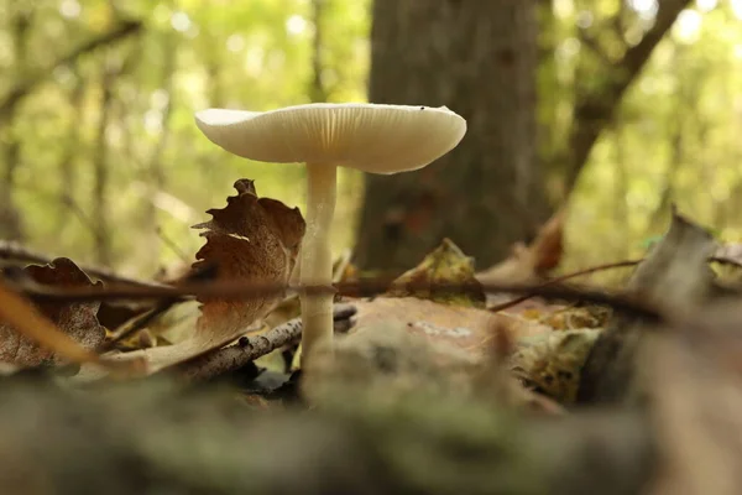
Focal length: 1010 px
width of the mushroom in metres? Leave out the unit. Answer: 0.08
